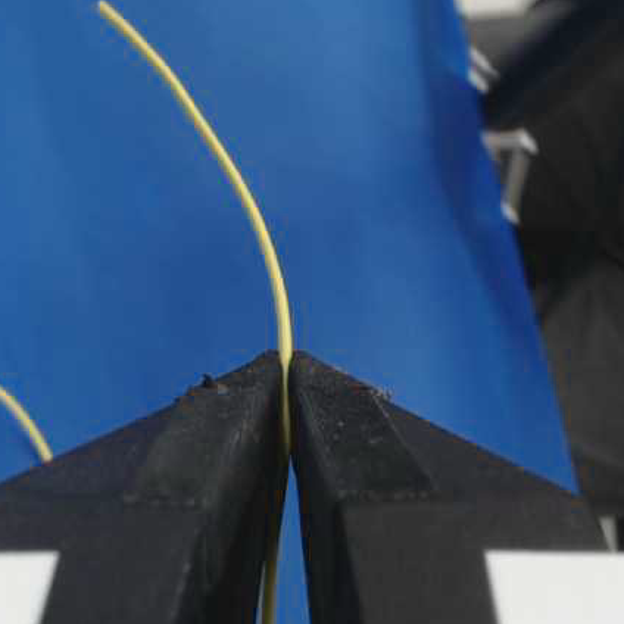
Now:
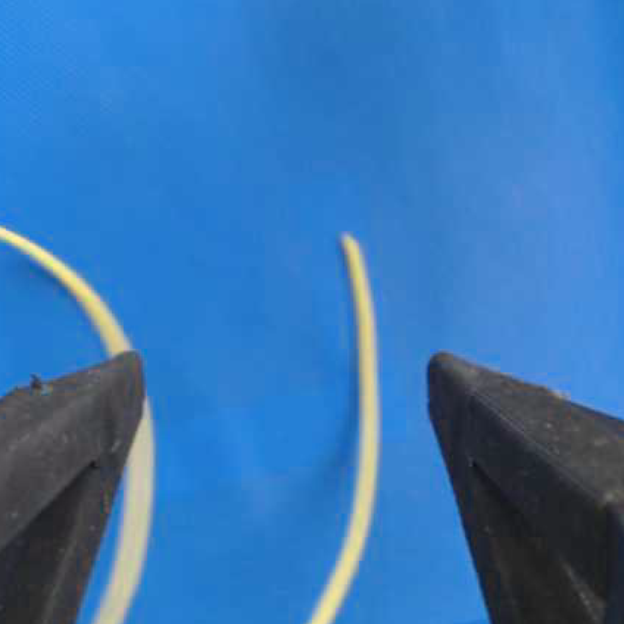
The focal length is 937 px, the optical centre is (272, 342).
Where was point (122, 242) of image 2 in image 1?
[87, 399]
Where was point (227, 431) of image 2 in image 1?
hidden
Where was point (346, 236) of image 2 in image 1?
hidden
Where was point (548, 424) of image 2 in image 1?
on the gripper
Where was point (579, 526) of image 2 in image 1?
on the gripper
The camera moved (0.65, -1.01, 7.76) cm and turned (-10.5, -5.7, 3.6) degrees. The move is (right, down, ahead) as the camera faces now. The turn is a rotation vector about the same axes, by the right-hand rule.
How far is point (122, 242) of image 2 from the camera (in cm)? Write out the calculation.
Match in image 1: (87, 399)
Lens distortion: small
With the camera's turn undone = (87, 399) rotated by (10.5, 5.7, -3.6) degrees = (180, 236)
Disparity in x = 180 - 122 = 58 px
Pixels from centre = 180 - 272 = -92 px
Depth = (focal length · move right - pixels from centre · move ahead) / disparity = (937 · 0.65 - (-92) · 7.76) / 58 = (609.05 - (-713.92)) / 58 = 1322.97 / 58 = 22.8 cm
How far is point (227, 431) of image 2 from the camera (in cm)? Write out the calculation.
Match in image 1: hidden, so can't triangulate
Depth ≈ 23.0 cm
